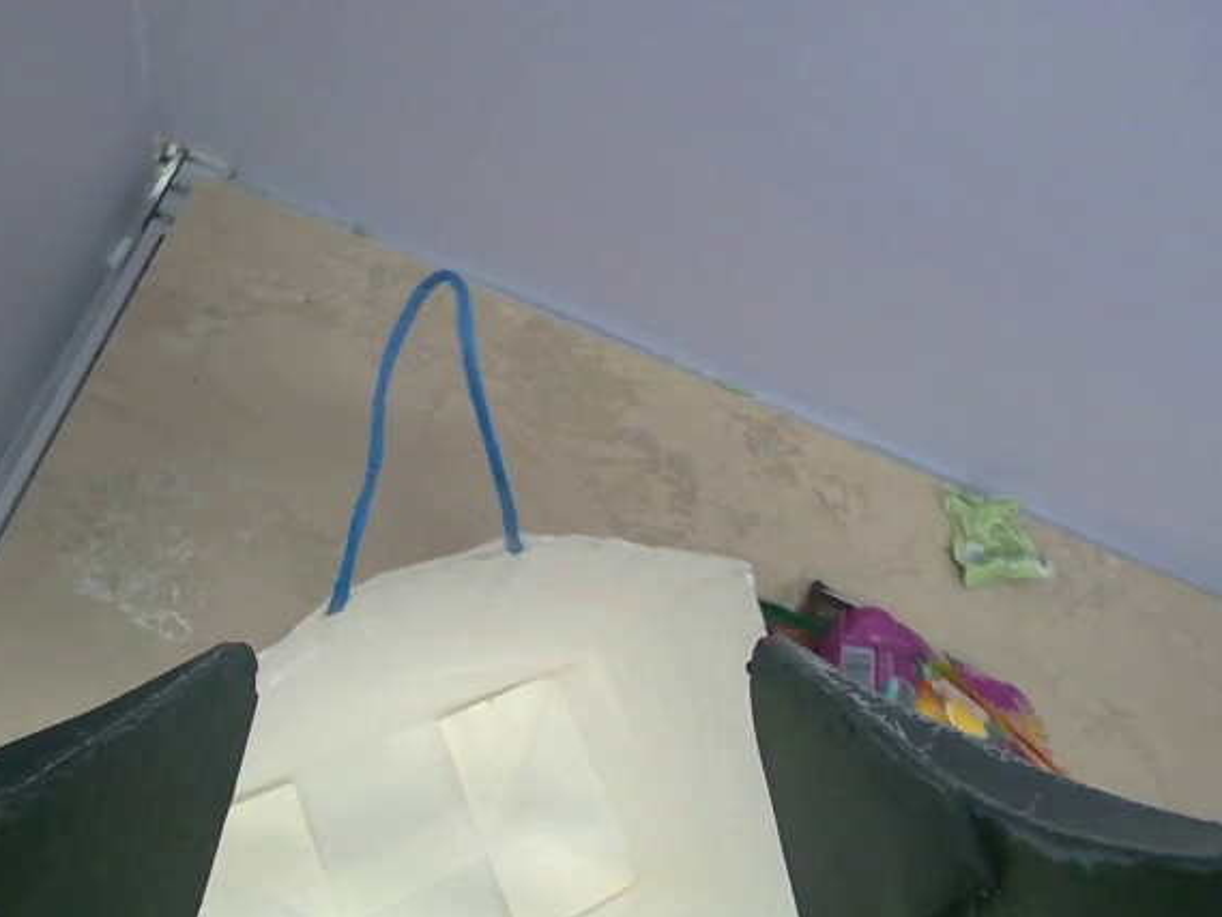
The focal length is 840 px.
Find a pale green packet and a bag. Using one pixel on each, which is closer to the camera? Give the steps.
Pale green packet: at (993, 546), depth ≈ 76.5 cm
Bag: at (501, 814), depth ≈ 54.2 cm
Depths: 54.2 < 76.5
Closer: bag
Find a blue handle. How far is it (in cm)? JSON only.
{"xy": [439, 278], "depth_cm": 65.9}
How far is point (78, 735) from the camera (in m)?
0.095
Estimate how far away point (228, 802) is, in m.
0.134
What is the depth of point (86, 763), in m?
0.091
